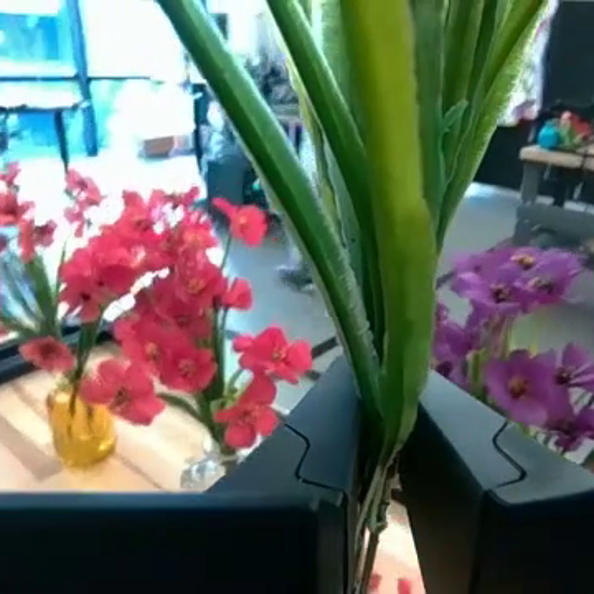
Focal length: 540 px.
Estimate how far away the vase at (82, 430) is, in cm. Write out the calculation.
Actual span: about 7.8 cm
Edges: (76, 396), (90, 466)
Span in pixels = sqrt((90 - 76)^2 + (466 - 396)^2) = 71 px
Distance from the camera = focal length * actual span / span in pixels = 540 * 7.8 / 71 = 59.3 cm
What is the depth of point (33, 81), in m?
4.227
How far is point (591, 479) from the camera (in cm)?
6.1
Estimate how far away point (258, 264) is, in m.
3.433
